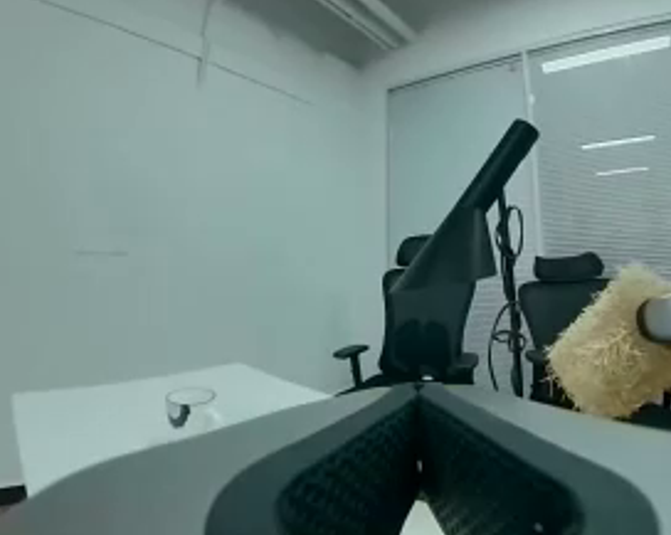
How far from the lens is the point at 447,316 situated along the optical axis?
73.99 inches

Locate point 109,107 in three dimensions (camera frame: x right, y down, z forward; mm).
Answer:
(-1094, -709, 1578)

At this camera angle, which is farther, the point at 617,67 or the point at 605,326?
the point at 617,67

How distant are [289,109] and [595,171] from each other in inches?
77.51

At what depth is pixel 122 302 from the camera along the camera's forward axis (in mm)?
1710

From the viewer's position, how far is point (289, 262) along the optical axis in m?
2.43

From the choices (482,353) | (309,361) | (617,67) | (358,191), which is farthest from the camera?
(358,191)

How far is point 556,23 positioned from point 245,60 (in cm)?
200.0

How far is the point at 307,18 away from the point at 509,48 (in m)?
1.51

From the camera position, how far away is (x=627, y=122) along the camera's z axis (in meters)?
1.55

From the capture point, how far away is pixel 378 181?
2.74 m

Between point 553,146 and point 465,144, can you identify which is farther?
point 465,144

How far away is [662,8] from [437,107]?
63.40 inches

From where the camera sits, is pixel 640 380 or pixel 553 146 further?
pixel 553 146

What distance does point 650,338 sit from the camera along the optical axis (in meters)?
0.15

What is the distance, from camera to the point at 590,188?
1.73 meters

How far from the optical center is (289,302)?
243.9 centimetres

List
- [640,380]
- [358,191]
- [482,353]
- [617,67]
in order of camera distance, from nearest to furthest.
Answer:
1. [640,380]
2. [617,67]
3. [482,353]
4. [358,191]

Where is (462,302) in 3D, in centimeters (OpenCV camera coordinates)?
(64.3, 19.0, 184.8)

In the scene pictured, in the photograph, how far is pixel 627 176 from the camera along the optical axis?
5.198 ft

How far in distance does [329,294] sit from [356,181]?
903mm

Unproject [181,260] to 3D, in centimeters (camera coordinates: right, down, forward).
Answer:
(-79.5, -2.5, 191.9)

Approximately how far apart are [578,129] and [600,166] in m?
0.26
